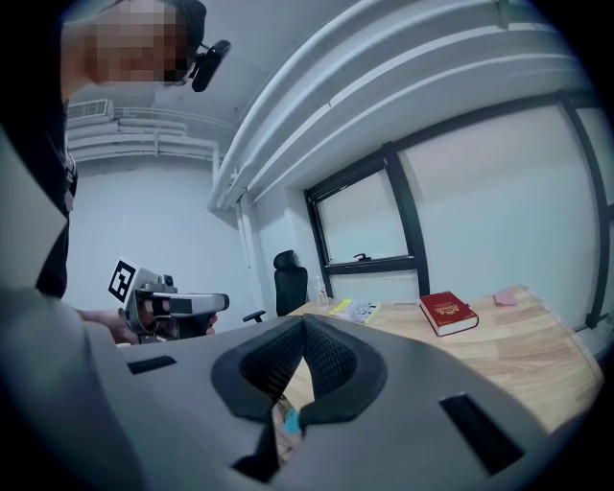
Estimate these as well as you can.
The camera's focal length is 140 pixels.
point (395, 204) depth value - 101.3 centimeters
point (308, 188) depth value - 154.0 centimeters
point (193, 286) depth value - 142.0 centimeters
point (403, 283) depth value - 103.3 centimeters
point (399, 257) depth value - 102.0 centimeters
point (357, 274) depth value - 133.1 centimeters
